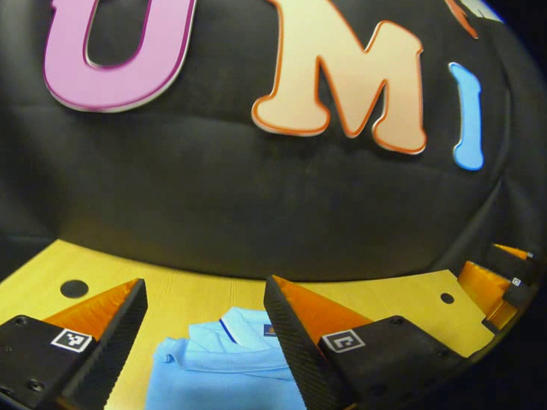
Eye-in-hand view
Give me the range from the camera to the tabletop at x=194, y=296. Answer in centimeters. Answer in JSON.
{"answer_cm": 36.8}
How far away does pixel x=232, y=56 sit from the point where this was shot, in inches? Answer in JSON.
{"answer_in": 10.0}
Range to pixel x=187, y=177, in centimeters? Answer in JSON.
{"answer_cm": 32.5}
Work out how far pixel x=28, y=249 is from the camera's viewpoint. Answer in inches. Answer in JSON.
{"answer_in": 12.3}
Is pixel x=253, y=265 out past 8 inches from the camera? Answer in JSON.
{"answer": true}
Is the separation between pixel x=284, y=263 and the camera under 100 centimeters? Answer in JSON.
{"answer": true}
